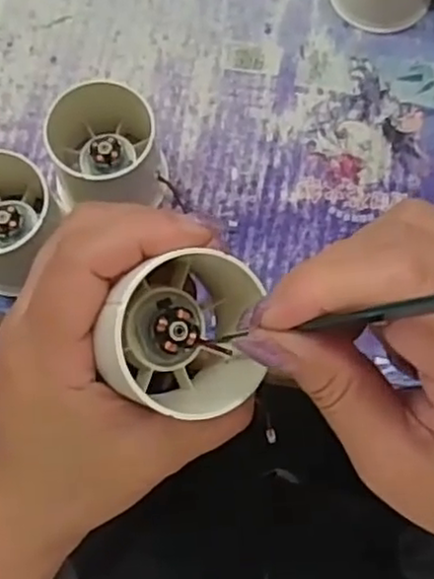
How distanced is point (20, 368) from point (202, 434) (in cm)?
6.5

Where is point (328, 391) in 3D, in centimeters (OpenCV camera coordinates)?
(3.0, 2.8, 19.0)

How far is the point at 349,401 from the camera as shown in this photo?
0.190 m

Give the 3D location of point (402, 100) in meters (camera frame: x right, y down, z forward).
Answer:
(0.099, -0.101, 0.379)

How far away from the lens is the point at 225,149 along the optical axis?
1.219 ft

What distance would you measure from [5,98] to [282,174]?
15.6cm

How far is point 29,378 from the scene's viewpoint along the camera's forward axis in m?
0.218

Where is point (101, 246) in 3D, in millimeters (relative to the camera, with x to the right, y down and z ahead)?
(-34, -12, 202)

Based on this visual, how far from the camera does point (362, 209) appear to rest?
1.176ft

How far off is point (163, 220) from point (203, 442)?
0.080 meters

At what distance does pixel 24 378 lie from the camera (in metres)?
0.219

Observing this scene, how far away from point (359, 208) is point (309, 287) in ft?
0.637

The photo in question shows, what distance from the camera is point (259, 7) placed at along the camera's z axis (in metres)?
0.396

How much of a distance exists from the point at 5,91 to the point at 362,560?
306 millimetres

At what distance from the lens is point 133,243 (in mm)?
205

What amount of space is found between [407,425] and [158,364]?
3.30 inches

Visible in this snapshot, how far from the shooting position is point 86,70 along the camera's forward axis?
0.386 meters

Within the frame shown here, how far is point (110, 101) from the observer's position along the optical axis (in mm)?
351
